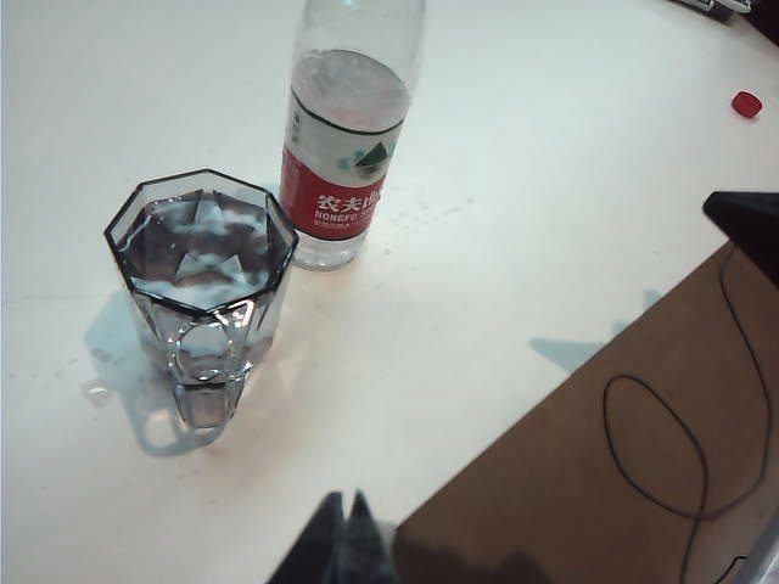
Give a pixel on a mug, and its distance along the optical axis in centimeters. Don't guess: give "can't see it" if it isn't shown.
201,286, 24.8 centimetres

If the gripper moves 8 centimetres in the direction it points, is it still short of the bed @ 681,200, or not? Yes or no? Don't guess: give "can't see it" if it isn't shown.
can't see it

